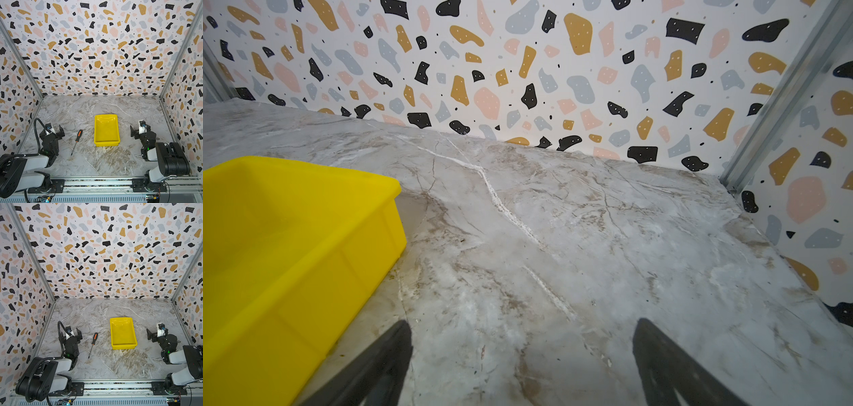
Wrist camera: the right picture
* **remaining stroke from the gripper tips to the yellow bin @ (291, 228) (m):** 0.156
* **side offset from the fingertips to the yellow bin @ (291, 228) (m):** left by 0.257
